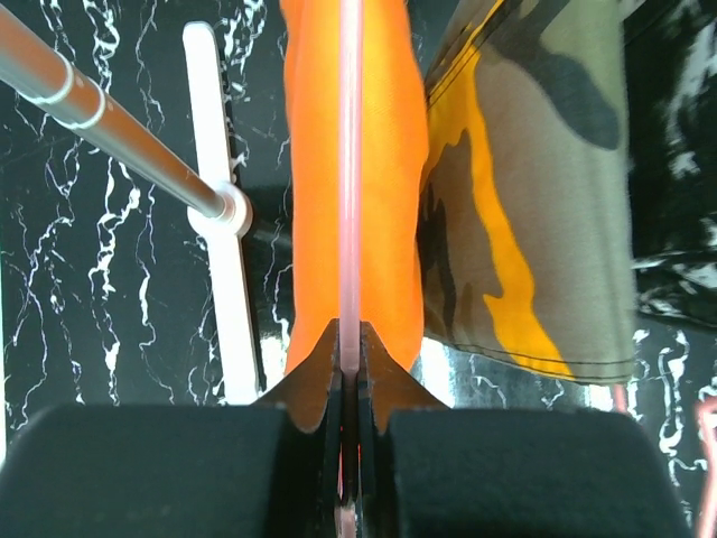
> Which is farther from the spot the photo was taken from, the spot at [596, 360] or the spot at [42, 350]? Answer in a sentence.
Out of the spot at [596, 360] and the spot at [42, 350], the one further from the camera is the spot at [42, 350].
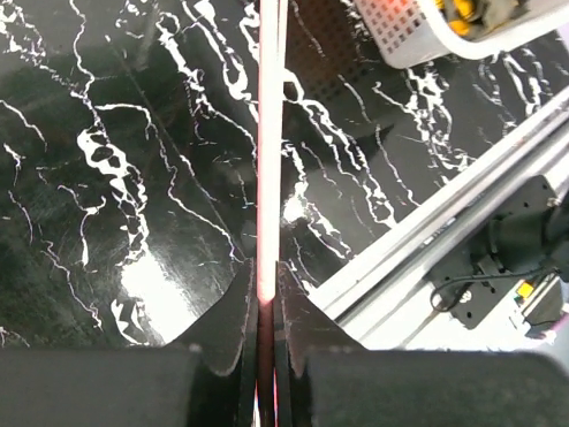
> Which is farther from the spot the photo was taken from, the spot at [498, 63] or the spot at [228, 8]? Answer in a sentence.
Out of the spot at [498, 63] and the spot at [228, 8], the one further from the camera is the spot at [498, 63].
